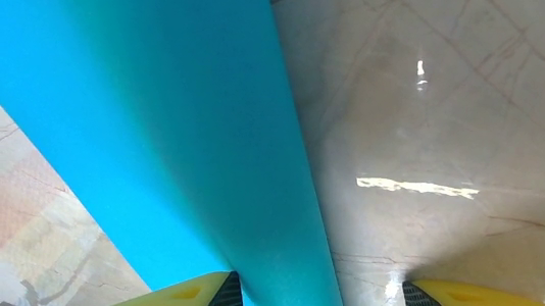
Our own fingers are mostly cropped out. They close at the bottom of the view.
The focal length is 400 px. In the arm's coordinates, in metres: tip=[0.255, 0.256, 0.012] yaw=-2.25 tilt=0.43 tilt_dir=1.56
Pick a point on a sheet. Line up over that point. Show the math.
Sheet: at (153, 78)
Spot straight below the gripper: (331, 282)
Error right in the image ≈ -0.029 m
Error up in the image ≈ 0.052 m
Image right, in the arm's axes = (cos(yaw), sin(yaw)) = (cos(-2.25), sin(-2.25)) = (-0.628, -0.778)
Image up, in the arm's axes = (-sin(yaw), cos(yaw)) = (0.778, -0.628)
Move = error right × image right + error up × image up = -0.029 × (-0.628, -0.778) + 0.052 × (0.778, -0.628) = (0.059, -0.010) m
Target = tip + move = (0.255, 0.256) + (0.059, -0.010) = (0.314, 0.246) m
Length of the move = √(0.059² + (-0.010)²) = 0.060 m
Lined up before the move (within 0.02 m)? 0.060 ≥ 0.02, so no
